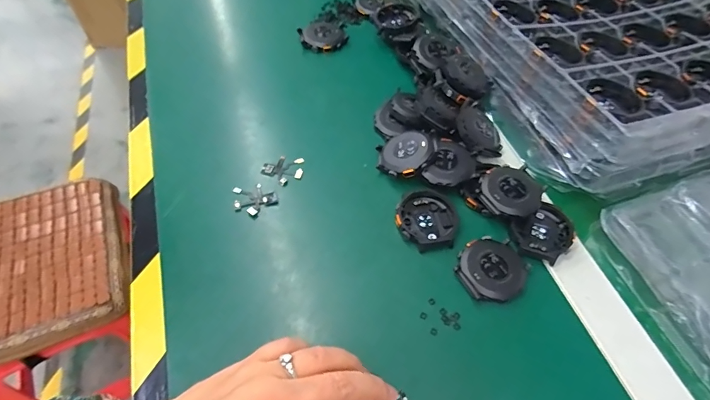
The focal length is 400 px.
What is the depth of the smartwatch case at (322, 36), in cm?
46.2
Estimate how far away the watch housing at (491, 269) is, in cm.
30.4
